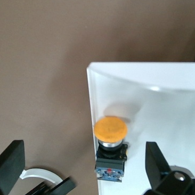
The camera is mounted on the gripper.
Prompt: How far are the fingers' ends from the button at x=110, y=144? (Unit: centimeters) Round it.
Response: 8 cm.

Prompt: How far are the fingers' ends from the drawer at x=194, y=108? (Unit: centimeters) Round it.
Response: 13 cm.

